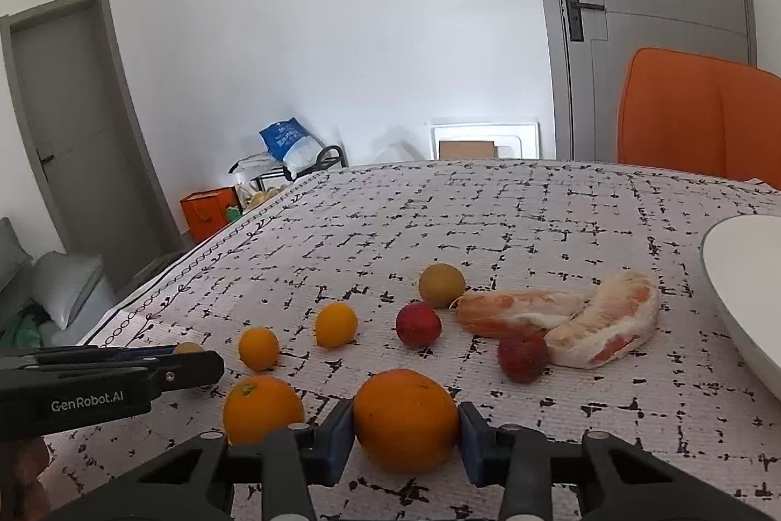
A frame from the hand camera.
required jaw opening for the dark red fruit seen at [418, 325]: 2.4 cm.
which nearer the orange seen at [407, 420] or the dark red fruit seen at [418, 325]: The orange.
depth of the white plate seen at [753, 294]: 17.9 cm.
